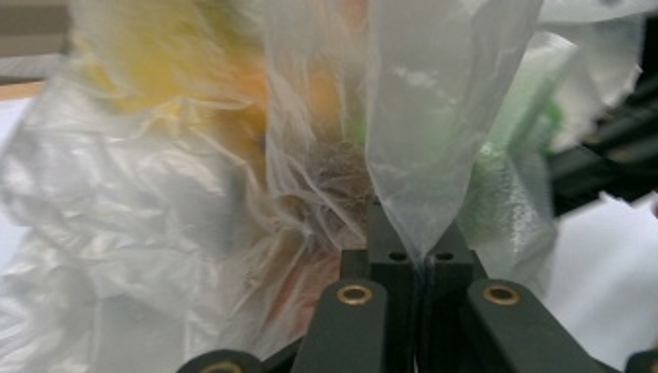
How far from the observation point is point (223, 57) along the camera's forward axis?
0.581 ft

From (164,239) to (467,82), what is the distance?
0.139 metres

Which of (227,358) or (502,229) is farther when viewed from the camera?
(502,229)

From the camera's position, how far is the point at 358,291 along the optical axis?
2.85 inches

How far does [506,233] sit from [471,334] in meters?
0.072

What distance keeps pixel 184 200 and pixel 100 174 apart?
0.037 metres

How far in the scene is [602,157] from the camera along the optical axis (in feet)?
0.559

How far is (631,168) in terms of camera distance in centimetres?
15.9

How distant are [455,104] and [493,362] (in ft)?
0.170

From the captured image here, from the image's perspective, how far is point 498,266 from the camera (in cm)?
13.2

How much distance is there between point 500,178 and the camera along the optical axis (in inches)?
5.50

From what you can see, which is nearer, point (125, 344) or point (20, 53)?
point (125, 344)

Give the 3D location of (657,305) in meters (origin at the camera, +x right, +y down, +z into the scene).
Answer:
(0.215, 0.078, 0.258)

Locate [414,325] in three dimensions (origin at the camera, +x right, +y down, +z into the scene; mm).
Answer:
(17, 27, 81)

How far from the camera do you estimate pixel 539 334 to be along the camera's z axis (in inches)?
2.29

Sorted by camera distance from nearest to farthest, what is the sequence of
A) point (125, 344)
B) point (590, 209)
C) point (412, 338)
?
point (412, 338)
point (125, 344)
point (590, 209)

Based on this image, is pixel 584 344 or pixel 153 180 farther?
pixel 584 344

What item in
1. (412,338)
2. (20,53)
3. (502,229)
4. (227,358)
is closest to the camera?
(227,358)

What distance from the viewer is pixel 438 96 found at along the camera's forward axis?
0.088 metres

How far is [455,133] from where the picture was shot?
0.294 ft

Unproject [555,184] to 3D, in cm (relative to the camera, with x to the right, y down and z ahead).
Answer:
(9.4, -0.1, 17.0)

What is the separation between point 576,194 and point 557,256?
14.3cm

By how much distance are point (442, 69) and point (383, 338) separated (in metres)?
0.055
